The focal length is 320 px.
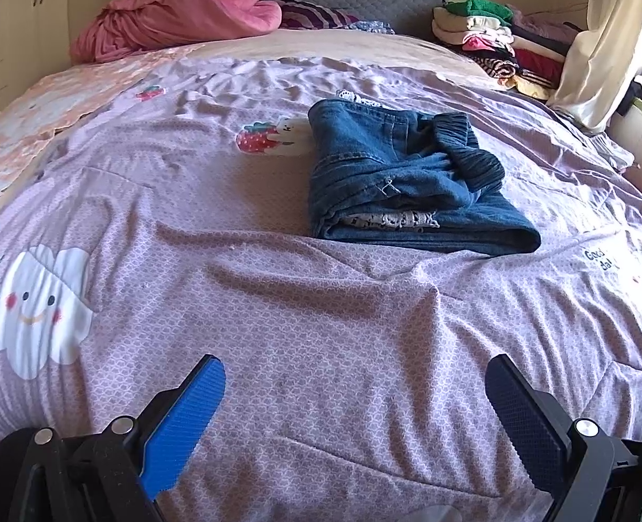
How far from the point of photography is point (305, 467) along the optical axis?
13.6cm

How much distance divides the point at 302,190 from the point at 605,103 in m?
1.88

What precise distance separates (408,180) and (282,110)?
0.799 ft

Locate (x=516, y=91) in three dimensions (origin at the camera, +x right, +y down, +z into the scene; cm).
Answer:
(102.1, -93.4, 132.5)

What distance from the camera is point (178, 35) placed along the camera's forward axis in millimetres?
962

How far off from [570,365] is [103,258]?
13.36 inches

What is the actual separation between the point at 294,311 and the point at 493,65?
5.763 feet

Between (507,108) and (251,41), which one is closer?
(507,108)

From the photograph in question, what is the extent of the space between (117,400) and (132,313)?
55mm

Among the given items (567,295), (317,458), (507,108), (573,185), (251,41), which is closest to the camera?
(317,458)

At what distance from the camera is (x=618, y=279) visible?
0.21 meters

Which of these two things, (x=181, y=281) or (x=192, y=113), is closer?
(x=181, y=281)

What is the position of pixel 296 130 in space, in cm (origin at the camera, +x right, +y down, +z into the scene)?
(-2.9, -14.2, 33.4)

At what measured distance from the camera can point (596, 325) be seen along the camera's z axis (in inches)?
7.18

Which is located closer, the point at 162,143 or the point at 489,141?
the point at 162,143

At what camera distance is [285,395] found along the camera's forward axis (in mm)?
155

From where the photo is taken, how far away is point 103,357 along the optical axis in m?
0.16

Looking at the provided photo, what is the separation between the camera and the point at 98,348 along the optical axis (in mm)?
158

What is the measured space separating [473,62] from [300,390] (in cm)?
180.4

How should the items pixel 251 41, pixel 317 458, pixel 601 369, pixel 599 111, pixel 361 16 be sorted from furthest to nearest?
pixel 361 16 > pixel 599 111 > pixel 251 41 > pixel 601 369 > pixel 317 458

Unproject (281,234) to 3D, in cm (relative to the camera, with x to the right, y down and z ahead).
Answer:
(-2.7, -1.8, 21.9)

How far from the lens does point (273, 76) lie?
1.656 feet

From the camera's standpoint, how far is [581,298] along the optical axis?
0.653 feet
